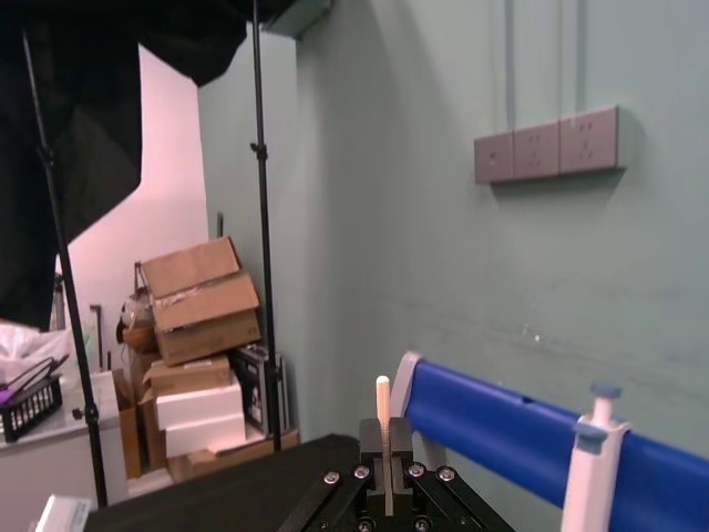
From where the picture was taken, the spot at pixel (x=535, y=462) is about 0.3 m away.
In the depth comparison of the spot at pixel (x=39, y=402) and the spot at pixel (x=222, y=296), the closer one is the spot at pixel (x=39, y=402).
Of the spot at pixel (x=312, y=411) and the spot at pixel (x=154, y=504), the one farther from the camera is the spot at pixel (x=312, y=411).
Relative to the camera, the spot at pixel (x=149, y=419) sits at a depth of 1.9 m.
